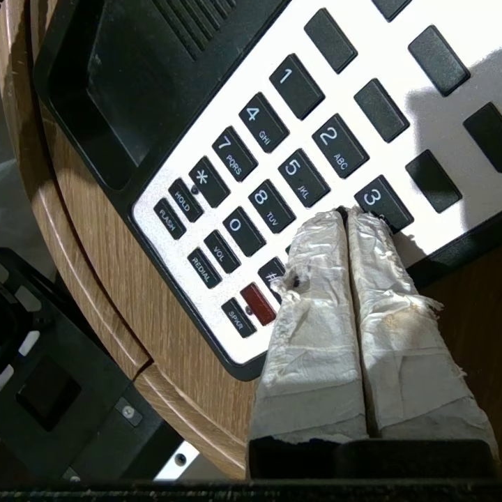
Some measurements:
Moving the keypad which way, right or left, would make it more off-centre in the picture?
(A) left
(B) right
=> (B)
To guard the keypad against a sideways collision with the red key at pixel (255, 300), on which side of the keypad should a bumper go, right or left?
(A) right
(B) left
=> (B)
